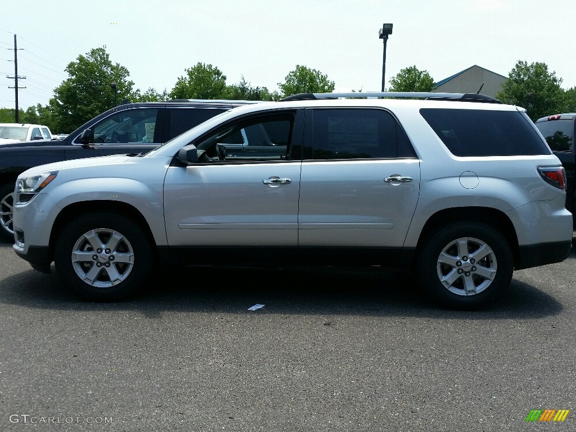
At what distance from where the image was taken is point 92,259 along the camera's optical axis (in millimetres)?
5664

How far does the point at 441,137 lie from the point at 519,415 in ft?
9.59

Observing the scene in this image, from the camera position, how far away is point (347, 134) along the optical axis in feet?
18.7

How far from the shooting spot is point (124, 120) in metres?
8.88

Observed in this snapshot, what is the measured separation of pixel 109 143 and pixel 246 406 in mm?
6217

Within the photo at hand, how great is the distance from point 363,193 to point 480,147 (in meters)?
1.21

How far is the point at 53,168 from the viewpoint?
19.0 ft

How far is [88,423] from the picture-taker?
3234 mm

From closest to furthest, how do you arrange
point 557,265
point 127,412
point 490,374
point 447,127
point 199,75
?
point 127,412 < point 490,374 < point 447,127 < point 557,265 < point 199,75

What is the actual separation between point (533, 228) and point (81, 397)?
162 inches

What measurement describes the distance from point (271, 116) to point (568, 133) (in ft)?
17.4

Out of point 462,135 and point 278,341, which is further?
point 462,135

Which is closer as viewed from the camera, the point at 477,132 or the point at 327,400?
the point at 327,400

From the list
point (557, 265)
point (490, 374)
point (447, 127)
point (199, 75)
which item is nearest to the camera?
point (490, 374)

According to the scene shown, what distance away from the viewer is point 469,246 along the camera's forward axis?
5615 mm

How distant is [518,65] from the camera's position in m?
68.1

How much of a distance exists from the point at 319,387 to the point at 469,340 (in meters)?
1.58

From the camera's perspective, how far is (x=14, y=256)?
7.75m

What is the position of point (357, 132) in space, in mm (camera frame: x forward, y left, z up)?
(5704, -661, 792)

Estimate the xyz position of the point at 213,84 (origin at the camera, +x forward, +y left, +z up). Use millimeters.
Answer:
(66517, 8144, 14422)

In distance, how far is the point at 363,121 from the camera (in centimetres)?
572

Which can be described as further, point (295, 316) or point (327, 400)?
point (295, 316)

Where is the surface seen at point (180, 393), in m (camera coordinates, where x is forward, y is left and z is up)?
(3.64, 0.65, -1.06)
